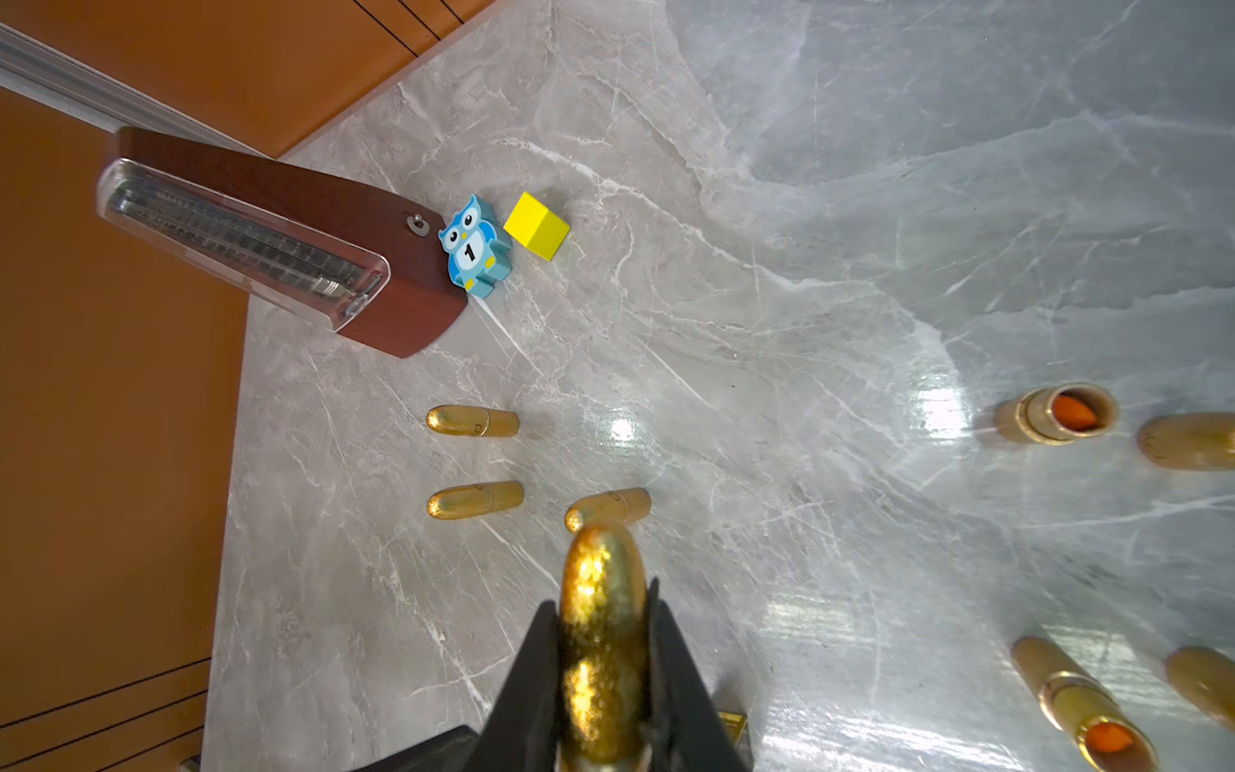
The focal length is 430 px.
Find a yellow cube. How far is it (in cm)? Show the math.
Position in the image: (534, 226)
Endpoints: (513, 210), (560, 244)
Span in pixels = sqrt((560 - 513)^2 + (244 - 210)^2) = 58 px
Physical span ≈ 4.0 cm
Depth = focal length * physical span / span in pixels = 430 * 4.0 / 58 = 29.7 cm
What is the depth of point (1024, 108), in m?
0.199
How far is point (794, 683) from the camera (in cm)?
21.6
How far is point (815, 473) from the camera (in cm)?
22.3
